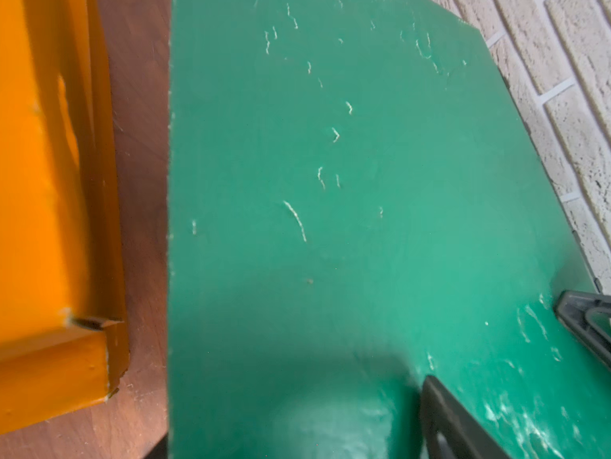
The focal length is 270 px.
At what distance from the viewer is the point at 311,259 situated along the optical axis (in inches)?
3.70

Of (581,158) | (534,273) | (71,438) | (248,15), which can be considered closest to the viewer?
(248,15)

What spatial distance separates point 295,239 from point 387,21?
17.8cm

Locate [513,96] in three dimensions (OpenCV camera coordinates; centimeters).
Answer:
(33.9, -20.3, 40.9)

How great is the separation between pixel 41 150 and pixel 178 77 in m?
0.044

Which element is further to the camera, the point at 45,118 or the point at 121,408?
the point at 121,408

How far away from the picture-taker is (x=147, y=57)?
0.337m

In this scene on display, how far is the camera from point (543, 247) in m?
0.177

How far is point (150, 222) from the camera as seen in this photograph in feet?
0.961

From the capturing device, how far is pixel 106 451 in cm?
23.7

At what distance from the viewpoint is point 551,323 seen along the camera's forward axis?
0.490ft

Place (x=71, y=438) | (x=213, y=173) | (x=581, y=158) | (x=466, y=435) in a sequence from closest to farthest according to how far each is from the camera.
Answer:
(x=466, y=435), (x=213, y=173), (x=71, y=438), (x=581, y=158)

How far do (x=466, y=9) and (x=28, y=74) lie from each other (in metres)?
0.588

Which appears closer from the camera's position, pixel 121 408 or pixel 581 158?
pixel 121 408

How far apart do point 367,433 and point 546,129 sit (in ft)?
1.677

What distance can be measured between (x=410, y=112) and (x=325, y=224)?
0.334ft

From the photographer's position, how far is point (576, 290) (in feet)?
0.523

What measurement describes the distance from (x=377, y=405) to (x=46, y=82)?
0.458 feet

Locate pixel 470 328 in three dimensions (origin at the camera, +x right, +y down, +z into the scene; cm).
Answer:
(7.6, 4.2, 11.6)

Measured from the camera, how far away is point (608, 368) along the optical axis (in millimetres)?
153

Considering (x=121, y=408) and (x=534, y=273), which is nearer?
(x=534, y=273)

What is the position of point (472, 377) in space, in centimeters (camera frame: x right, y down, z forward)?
(7.1, 5.8, 10.6)

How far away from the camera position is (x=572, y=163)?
37.1 centimetres
